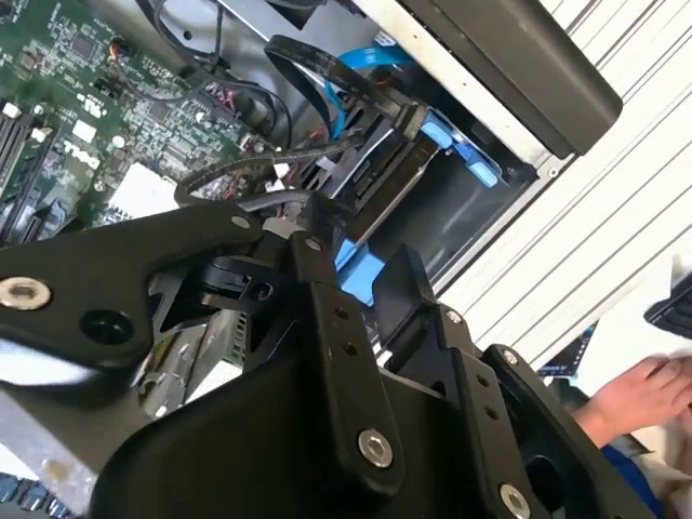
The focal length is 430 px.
Q1. Depth estimate for the spot at pixel (212, 372), please. Measure in mm.
A1. 246 millimetres.

Q2. How far off is the spot at pixel (608, 174) from whoever took this picture, in mm?
A2. 376 millimetres.

Q3. What depth does the camera see the spot at pixel (215, 297) at, in mm?
A3. 102 millimetres.

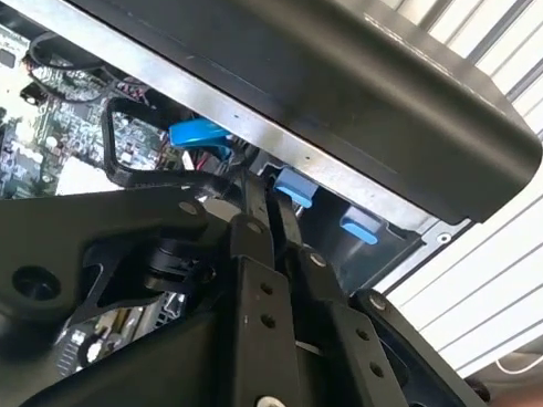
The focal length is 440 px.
Q4. Depth estimate for the spot at pixel (155, 244), please. Measure in mm.
A4. 103 millimetres.

Q5. How far off is the spot at pixel (434, 267) from whoever took this picture, in mm?
A5. 396 millimetres.

Q6. What depth does the camera see the spot at pixel (404, 264) at, in mm?
A6. 181 millimetres.

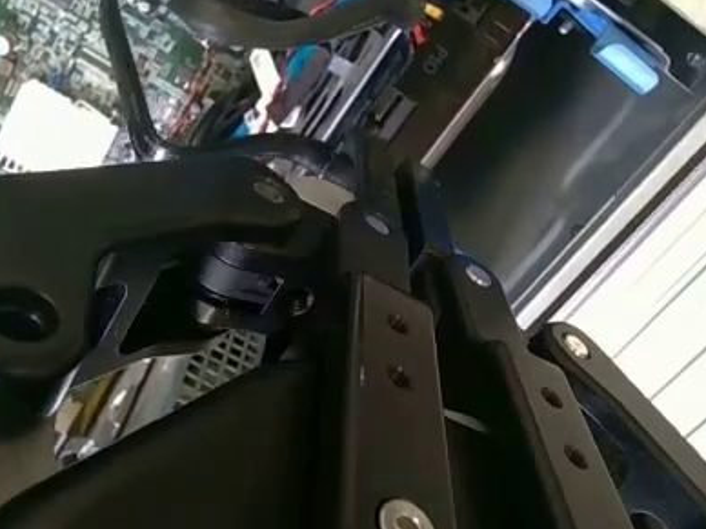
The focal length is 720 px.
Q7. Depth estimate for the spot at pixel (295, 251), please. Measure in mm.
A7. 110 millimetres.

Q8. How far off is the spot at pixel (44, 248) from whoever took this picture, in mm?
A8. 79 millimetres.

Q9. What depth does the camera see the spot at pixel (115, 471) at, in mm?
A9. 68 millimetres.

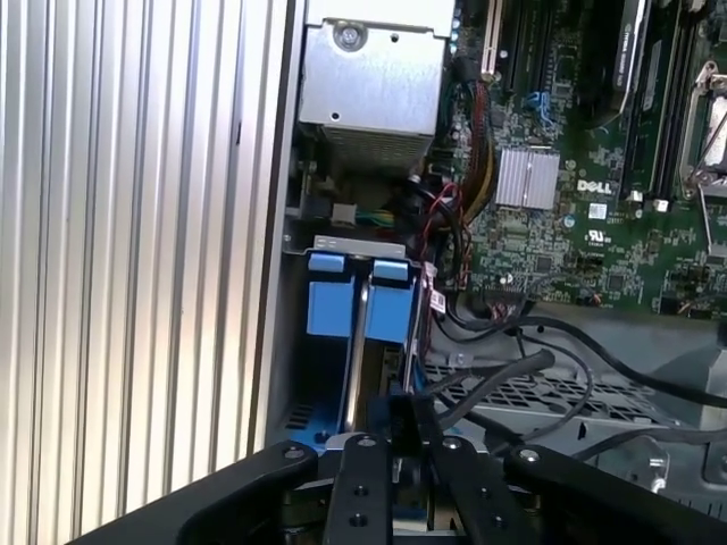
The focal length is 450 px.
Q10. Depth estimate for the spot at pixel (662, 38), please. Measure in mm.
A10. 319 millimetres.

Q11. How far off is the spot at pixel (65, 141) from whoever took this picture, in mm?
A11. 363 millimetres.

Q12. What depth does the camera see the spot at pixel (416, 521) at, in mm?
A12. 97 millimetres.

